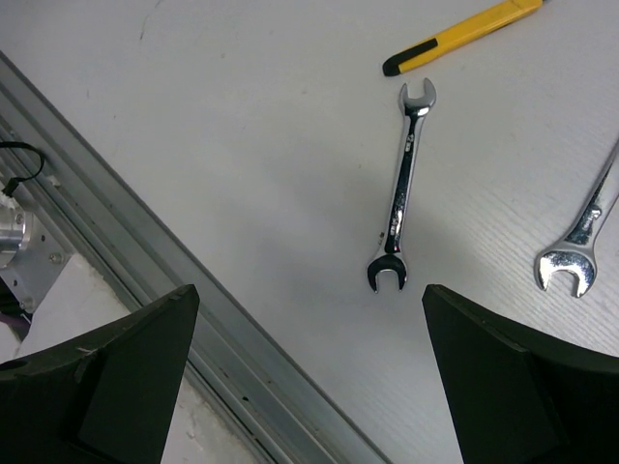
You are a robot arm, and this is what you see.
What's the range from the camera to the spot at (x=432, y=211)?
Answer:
approx. 26 centimetres
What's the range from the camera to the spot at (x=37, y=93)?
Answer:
approx. 42 centimetres
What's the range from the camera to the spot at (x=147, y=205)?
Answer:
approx. 35 centimetres
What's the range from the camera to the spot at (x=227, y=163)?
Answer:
approx. 32 centimetres
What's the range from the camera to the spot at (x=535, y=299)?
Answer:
approx. 24 centimetres
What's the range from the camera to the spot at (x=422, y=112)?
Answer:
approx. 26 centimetres
